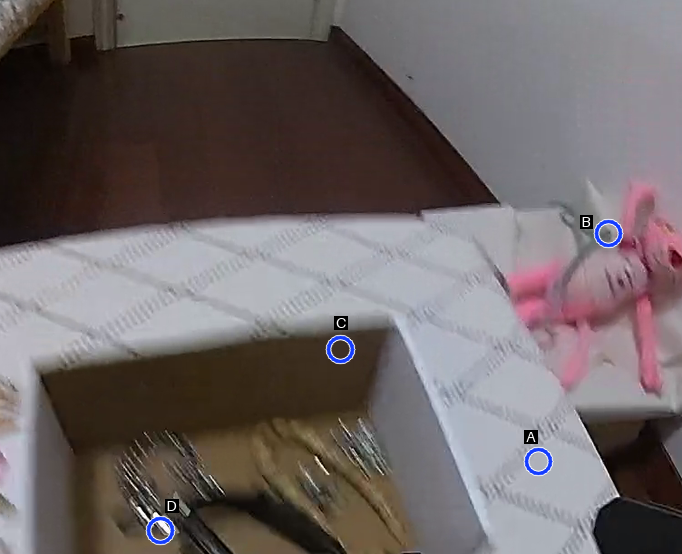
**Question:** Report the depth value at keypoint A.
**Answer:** 29.9 cm

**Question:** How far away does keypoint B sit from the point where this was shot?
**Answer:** 80.2 cm

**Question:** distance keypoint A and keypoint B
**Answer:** 61.4 cm

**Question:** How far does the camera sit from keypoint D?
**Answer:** 23.4 cm

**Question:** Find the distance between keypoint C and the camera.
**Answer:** 26.9 cm

